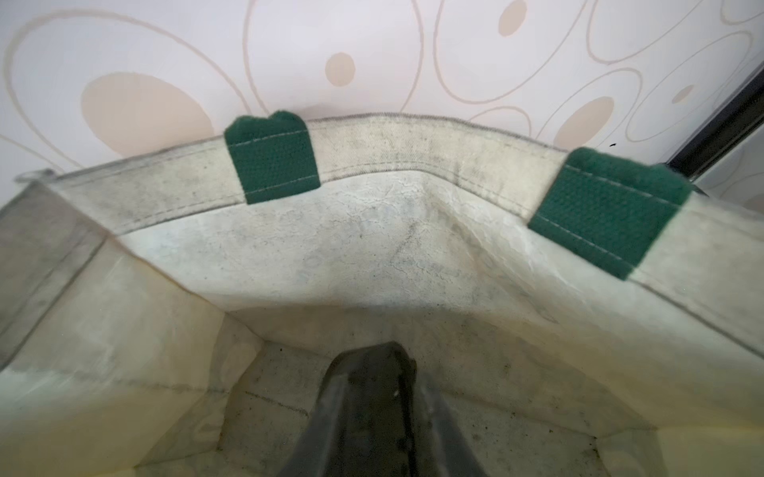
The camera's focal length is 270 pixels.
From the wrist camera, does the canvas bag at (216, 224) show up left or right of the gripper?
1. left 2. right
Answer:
1. left
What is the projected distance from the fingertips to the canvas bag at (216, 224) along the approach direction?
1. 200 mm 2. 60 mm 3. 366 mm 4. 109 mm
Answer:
2. 60 mm
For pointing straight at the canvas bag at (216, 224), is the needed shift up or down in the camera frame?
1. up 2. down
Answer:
1. up
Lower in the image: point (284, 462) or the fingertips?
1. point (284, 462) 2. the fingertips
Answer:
1. point (284, 462)
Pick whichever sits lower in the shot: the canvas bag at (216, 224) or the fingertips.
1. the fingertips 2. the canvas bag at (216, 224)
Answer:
1. the fingertips
